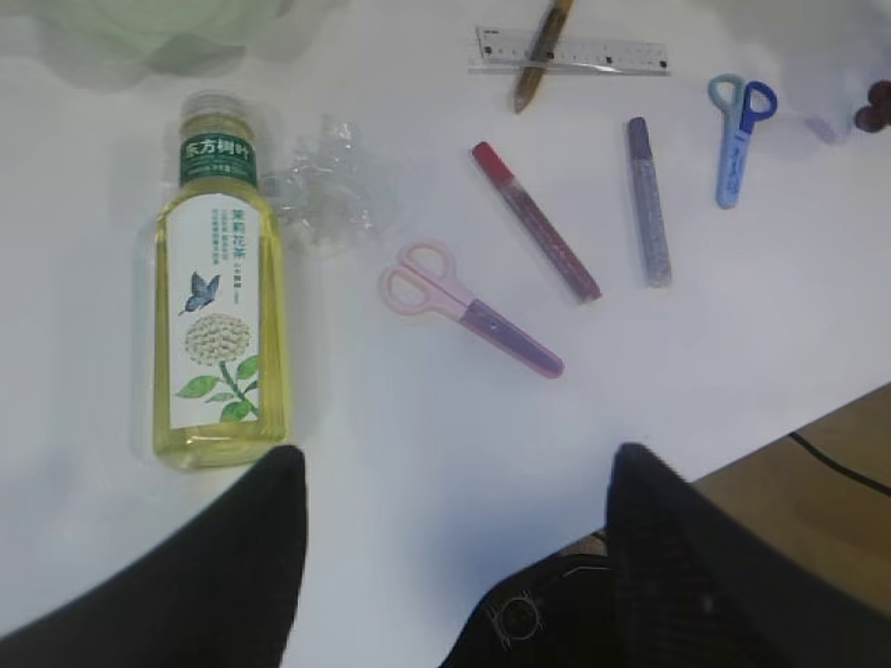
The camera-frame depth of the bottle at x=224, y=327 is 0.323 metres.
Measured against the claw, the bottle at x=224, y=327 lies left.
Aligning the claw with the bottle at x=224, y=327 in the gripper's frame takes 0.108 metres left and 0.051 metres down.
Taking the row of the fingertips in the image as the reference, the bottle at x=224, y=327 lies above it.
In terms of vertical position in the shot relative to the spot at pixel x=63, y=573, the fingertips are further up.
